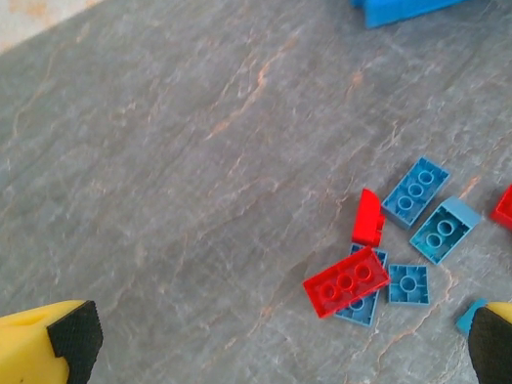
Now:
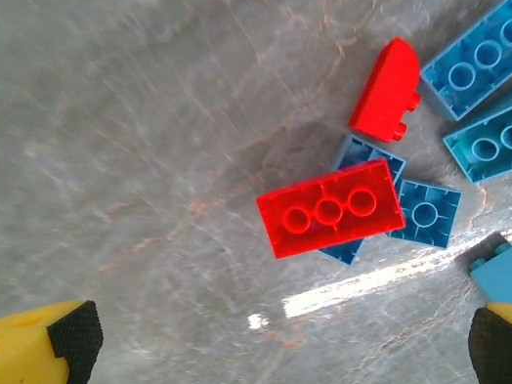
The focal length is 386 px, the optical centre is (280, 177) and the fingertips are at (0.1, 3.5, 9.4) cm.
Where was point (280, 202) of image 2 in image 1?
[317, 282]
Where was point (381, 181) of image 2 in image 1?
[370, 257]
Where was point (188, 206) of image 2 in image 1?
[260, 311]
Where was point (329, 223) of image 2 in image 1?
[347, 289]
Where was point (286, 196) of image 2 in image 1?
[319, 278]
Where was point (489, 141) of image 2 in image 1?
[433, 235]
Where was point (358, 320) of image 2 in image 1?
[390, 381]
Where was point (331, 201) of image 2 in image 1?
[345, 275]
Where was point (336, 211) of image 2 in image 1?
[349, 281]
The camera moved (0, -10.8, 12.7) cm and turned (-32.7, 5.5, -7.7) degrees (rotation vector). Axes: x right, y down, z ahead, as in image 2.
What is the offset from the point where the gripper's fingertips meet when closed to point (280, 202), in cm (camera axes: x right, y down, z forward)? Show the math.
Match in image 1: (317, 282)
Lens distortion: small
Corrected for the turn = (317, 282) rotated by (32.7, -5.5, 7.7) degrees = (280, 58)
Disparity in y = 58 − 202 = -144 px
Pixels from centre = 58 − 177 = -119 px
Depth = (focal length × move down − pixels from centre × move ahead) ÷ disparity = (386 × (-10.8) − (-119) × 12.7) ÷ (-144) = (-4168.8 − (-1511.3)) ÷ (-144) = -2657.5 ÷ (-144) = 18.5 cm
Right of the camera = (x − centre x) × depth ÷ focal length = (280 − 280) × 18.5 ÷ 386 = 0.0 cm
Down from the camera = (y − centre y) × depth ÷ focal length = (202 − 177) × 18.5 ÷ 386 = 1.2 cm
From the fingertips = (right, down, depth) − fingertips = (0.0, 1.2, 18.5) − (0.1, 3.5, 9.4) = (-0.1, -2.3, 9.1) cm
Would closing now pinch that exact spot? no
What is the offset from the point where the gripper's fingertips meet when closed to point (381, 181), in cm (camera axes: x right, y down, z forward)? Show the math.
Match in image 1: (370, 257)
Lens distortion: small
Corrected for the turn = (370, 257) rotated by (32.7, -5.5, 7.7) degrees = (337, 40)
Disparity in y = 40 − 181 = -141 px
Pixels from centre = 40 − 177 = -137 px
Depth = (focal length × move down − pixels from centre × move ahead) ÷ disparity = (386 × (-10.8) − (-137) × 12.7) ÷ (-141) = (-4168.8 − (-1739.9)) ÷ (-141) = -2428.9 ÷ (-141) = 17.2 cm
Right of the camera = (x − centre x) × depth ÷ focal length = (381 − 280) × 17.2 ÷ 386 = 4.5 cm
Down from the camera = (y − centre y) × depth ÷ focal length = (181 − 177) × 17.2 ÷ 386 = 0.2 cm
From the fingertips = (right, down, depth) − fingertips = (4.5, 0.2, 17.2) − (0.1, 3.5, 9.4) = (4.4, -3.3, 7.8) cm
Would closing now pinch that exact spot? no
